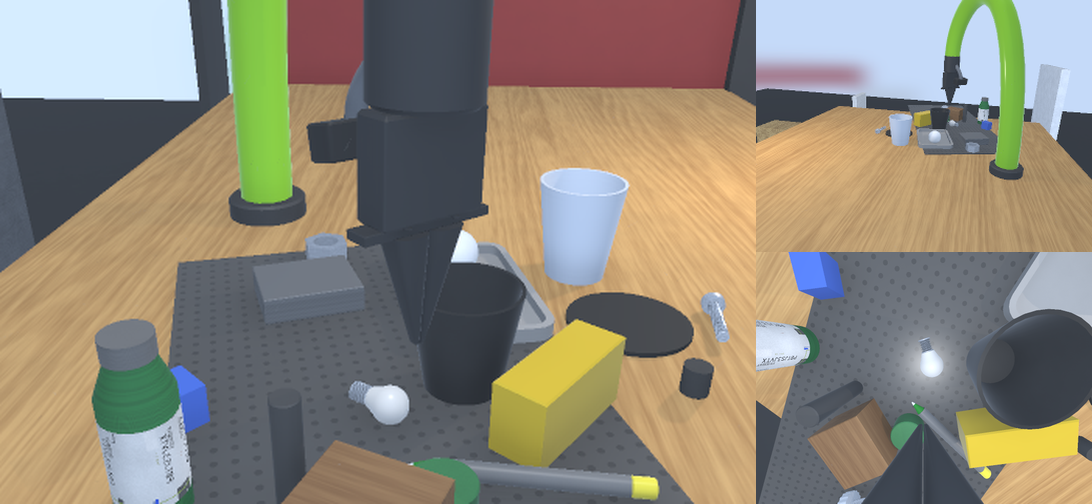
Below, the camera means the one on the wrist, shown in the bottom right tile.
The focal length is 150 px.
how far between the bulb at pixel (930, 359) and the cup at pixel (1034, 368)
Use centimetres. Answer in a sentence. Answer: In the real scene, the bulb at pixel (930, 359) and the cup at pixel (1034, 368) are separated by 10.3 centimetres, point to point.
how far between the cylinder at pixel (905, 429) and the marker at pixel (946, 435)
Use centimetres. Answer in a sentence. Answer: In the real scene, the cylinder at pixel (905, 429) and the marker at pixel (946, 435) are separated by 5.4 centimetres, point to point.
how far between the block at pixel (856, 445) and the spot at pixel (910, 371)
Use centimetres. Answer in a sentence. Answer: In the real scene, the block at pixel (856, 445) and the spot at pixel (910, 371) are separated by 9.7 centimetres, point to point.
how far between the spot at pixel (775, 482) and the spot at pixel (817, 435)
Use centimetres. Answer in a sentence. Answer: In the real scene, the spot at pixel (775, 482) and the spot at pixel (817, 435) are separated by 17.5 centimetres, point to point.
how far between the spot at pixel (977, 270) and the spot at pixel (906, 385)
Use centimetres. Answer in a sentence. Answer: In the real scene, the spot at pixel (977, 270) and the spot at pixel (906, 385) are separated by 14.9 centimetres, point to point.
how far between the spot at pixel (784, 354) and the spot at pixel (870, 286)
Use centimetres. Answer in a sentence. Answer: In the real scene, the spot at pixel (784, 354) and the spot at pixel (870, 286) are separated by 10.8 centimetres, point to point.
